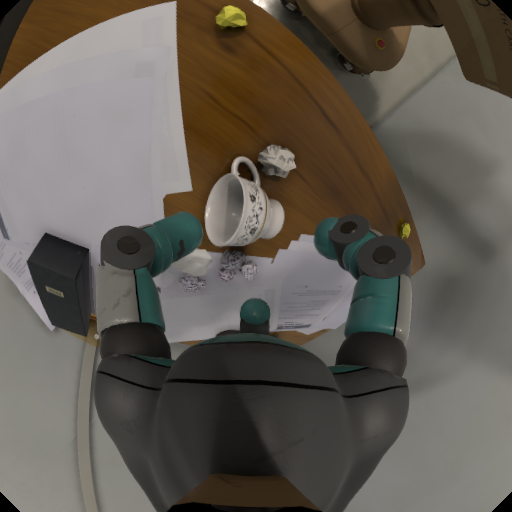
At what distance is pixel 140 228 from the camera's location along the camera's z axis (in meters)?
0.080

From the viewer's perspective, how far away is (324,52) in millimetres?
566

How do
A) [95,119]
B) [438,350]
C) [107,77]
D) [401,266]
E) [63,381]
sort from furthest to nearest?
[438,350], [63,381], [95,119], [107,77], [401,266]

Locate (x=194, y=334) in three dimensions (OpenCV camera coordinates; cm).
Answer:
(-15.2, 19.5, 48.0)

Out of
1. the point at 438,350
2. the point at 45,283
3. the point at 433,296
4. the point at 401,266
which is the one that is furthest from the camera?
the point at 433,296

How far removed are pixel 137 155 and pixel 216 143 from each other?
0.084m

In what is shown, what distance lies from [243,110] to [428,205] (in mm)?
718

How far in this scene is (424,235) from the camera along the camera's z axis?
530 mm

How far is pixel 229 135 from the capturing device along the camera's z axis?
18.4 cm

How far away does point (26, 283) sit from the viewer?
0.832ft

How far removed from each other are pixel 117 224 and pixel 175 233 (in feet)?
0.656

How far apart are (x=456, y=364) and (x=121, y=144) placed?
798mm

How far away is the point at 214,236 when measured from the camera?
219mm

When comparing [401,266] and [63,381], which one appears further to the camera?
[63,381]

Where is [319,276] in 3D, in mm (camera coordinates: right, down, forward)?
(120, 39, 382)

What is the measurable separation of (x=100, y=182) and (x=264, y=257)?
250 mm

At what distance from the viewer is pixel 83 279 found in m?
0.244

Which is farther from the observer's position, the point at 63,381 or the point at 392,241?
the point at 63,381

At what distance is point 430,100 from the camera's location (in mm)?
580

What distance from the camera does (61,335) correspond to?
308mm

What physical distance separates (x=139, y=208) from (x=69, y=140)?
12.4 centimetres

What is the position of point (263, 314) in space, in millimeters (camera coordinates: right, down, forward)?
(5, 41, 144)

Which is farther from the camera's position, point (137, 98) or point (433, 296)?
point (433, 296)
